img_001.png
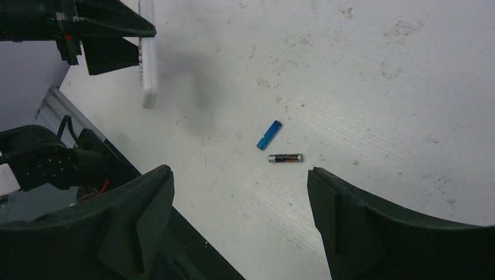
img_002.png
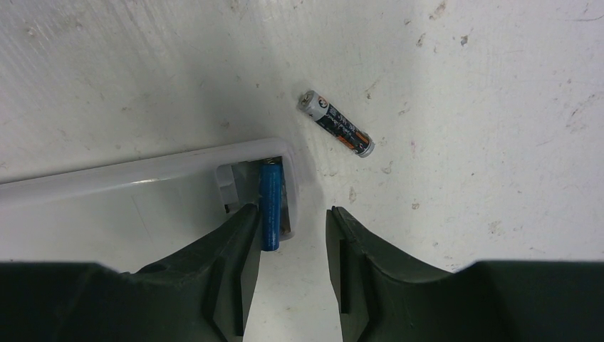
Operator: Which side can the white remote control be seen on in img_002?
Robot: Left.
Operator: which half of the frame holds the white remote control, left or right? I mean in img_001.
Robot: Left.
